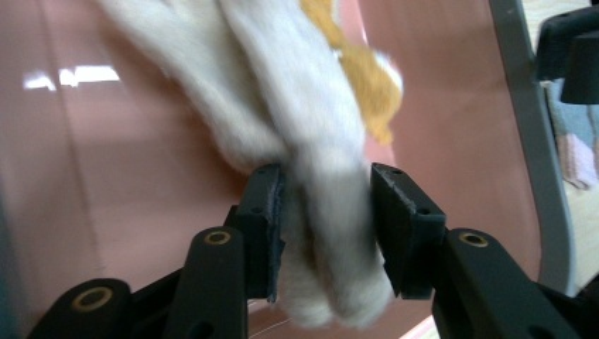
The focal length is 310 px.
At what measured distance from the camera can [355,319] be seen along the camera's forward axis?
3.50 inches

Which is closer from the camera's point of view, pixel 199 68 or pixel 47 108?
pixel 199 68

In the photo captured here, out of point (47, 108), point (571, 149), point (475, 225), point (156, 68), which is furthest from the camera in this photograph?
point (571, 149)

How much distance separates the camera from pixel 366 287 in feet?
0.290

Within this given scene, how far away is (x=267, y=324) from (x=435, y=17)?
0.188 m

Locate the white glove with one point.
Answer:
(283, 91)

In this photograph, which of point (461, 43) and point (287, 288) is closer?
point (287, 288)

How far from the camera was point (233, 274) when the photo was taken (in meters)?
0.055

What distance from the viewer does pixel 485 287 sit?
52mm

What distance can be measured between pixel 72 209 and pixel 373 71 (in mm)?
135

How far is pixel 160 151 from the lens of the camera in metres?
0.140

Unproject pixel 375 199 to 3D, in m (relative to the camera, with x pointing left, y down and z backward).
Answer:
(-0.023, 0.009, -0.095)

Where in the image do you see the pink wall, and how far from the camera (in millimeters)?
(106, 141), 129 millimeters

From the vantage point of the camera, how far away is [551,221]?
14.3 centimetres

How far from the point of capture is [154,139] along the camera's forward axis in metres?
0.139

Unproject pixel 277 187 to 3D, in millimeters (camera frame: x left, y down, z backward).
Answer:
(7, 5, -90)

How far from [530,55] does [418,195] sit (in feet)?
0.374

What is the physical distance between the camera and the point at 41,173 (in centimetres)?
11.8

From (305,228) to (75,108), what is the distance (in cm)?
10.7
